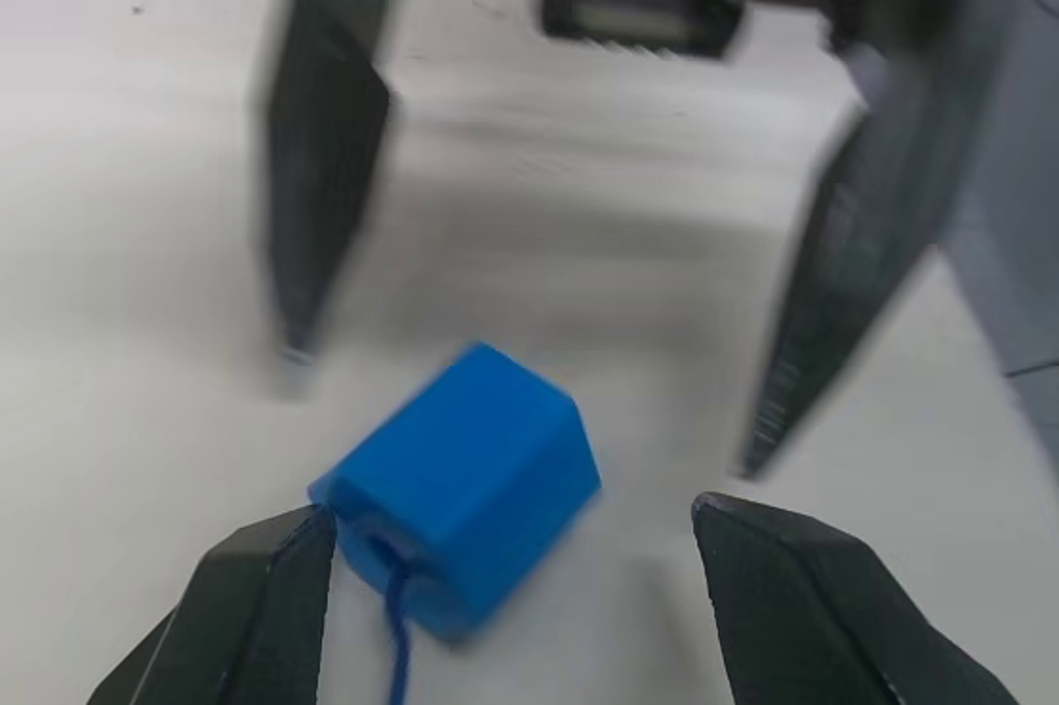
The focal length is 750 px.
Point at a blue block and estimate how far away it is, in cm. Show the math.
Position in the image: (477, 475)
Edge pixels: (368, 580), (572, 402)
Apparent span = √((572 − 368)² + (580 − 402)²) = 271 px
Real span ≈ 3.7 cm
Depth = focal length × real span / apparent span = 750 × 3.7 / 271 = 10.2 cm
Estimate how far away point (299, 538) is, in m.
0.08
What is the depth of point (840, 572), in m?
0.07
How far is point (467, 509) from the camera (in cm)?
9.7
